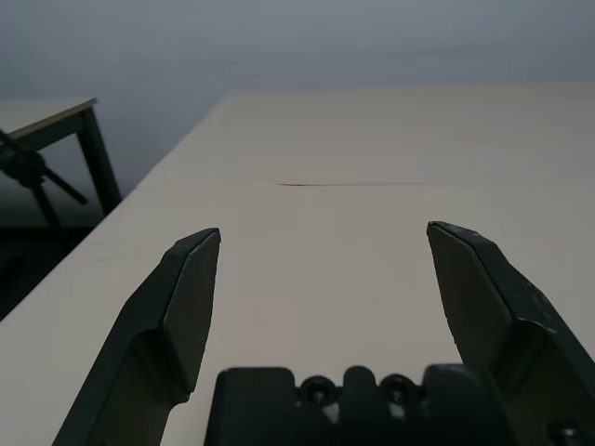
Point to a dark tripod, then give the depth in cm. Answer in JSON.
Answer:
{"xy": [28, 172], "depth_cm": 49.9}

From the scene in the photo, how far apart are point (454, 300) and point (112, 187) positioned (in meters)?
1.10

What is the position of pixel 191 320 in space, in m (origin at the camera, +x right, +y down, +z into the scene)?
(-0.028, 0.024, 0.093)

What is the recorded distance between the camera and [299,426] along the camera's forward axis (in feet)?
0.19

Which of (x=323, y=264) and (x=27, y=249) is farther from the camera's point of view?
(x=27, y=249)

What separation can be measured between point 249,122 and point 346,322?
0.55 meters

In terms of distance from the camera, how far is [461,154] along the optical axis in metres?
0.51

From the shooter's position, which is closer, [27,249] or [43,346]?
[43,346]

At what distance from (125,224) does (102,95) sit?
38.60 inches

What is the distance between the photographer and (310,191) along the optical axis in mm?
434

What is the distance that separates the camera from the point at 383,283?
28.8 cm

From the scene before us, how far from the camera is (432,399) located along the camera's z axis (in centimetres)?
5.9

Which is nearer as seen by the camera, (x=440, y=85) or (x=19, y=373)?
(x=19, y=373)

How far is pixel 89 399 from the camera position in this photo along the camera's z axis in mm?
63

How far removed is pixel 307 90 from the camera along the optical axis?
0.94m

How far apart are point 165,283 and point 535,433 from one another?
87 mm

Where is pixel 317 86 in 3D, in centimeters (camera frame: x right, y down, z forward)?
(5.1, -37.7, 99.3)

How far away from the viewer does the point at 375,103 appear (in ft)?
2.57
